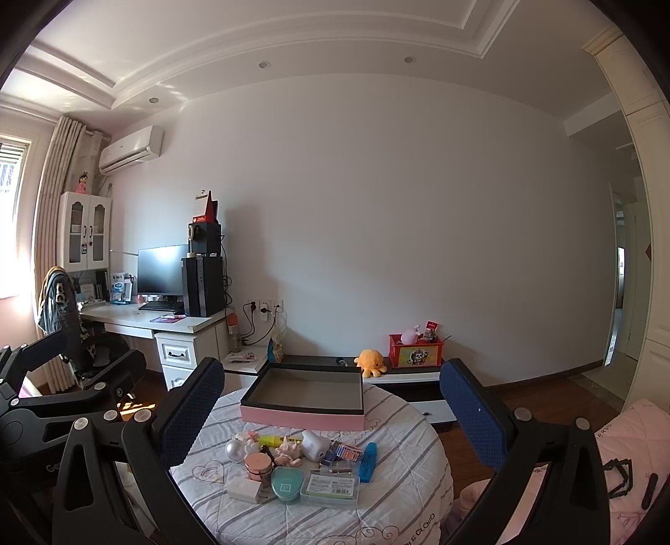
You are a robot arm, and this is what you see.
depth of the blue clip @ (369, 461)
(A) 8.7 inches
(B) 15.5 inches
(C) 4.8 inches
Answer: (B) 15.5 inches
How much deeper does the orange plush @ (369, 361) sit in the image than the white block @ (245, 489)?
(A) 98.8 inches
(B) 20.9 inches
(C) 9.6 inches
(D) 45.5 inches
Answer: (D) 45.5 inches
camera to the silver ball @ (235, 450) distance pls
(A) 9.1 inches
(B) 15.3 inches
Answer: (B) 15.3 inches
What's the z-distance of the white roll @ (314, 445) from the camera?
(A) 16.3 inches
(B) 26.2 inches
Answer: (A) 16.3 inches
Compute the depth of the surface at (342, 309) in camera coordinates.
(A) 114.4 inches
(B) 68.6 inches
(C) 41.1 inches
Answer: (B) 68.6 inches
